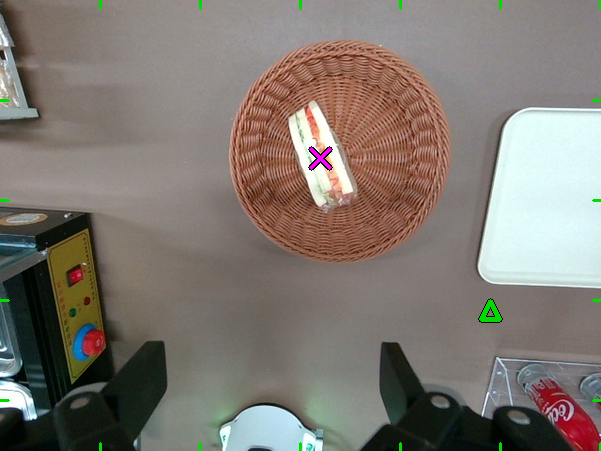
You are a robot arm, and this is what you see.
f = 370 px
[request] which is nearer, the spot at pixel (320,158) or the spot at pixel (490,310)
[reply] The spot at pixel (320,158).
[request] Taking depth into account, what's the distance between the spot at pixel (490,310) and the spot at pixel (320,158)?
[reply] 39.7cm.
